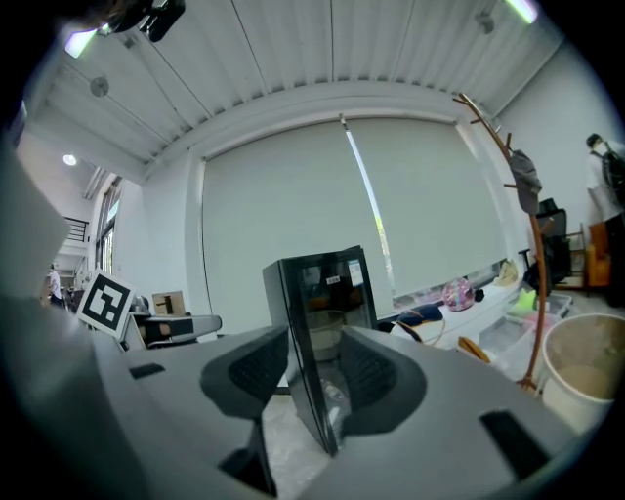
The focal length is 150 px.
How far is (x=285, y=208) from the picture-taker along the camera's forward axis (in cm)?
129.7

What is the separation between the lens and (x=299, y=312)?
460 mm

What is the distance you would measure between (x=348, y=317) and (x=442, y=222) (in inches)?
54.13

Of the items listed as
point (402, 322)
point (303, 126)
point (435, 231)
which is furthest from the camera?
point (303, 126)

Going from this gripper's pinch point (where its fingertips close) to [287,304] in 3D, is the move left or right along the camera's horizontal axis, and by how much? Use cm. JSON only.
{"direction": "left", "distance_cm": 7.8}

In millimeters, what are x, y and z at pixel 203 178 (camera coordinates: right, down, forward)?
(-1337, -892, 1448)

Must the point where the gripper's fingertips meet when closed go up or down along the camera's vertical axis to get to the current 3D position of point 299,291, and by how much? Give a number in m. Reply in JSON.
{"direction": "down", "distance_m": 0.080}

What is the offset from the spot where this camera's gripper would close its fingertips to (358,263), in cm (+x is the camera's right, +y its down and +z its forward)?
(20.7, 0.0, 51.8)

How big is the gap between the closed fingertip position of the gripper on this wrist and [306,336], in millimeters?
418

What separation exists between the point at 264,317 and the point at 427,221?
68.65 inches

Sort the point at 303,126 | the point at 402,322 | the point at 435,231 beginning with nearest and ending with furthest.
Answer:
the point at 402,322
the point at 435,231
the point at 303,126

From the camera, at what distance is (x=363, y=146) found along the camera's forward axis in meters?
1.285

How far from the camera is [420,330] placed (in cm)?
88.4

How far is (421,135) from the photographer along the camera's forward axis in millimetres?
1239

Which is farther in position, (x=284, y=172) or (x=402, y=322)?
(x=284, y=172)

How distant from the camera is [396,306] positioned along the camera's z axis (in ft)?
4.170

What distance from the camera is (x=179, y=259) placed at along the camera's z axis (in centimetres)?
112.7

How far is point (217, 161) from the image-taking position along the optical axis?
145.6 centimetres

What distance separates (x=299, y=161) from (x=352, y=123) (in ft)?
2.617

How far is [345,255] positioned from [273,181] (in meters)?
1.146

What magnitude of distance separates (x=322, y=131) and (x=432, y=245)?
1.615 m

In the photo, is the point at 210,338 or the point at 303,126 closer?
the point at 210,338

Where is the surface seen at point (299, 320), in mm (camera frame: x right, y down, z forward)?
(-45, 229, 455)

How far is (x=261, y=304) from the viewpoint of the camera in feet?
4.065

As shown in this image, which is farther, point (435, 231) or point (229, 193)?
point (229, 193)

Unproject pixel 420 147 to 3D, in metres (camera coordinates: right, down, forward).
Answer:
(1.197, -1.153, 1.225)

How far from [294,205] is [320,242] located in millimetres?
417
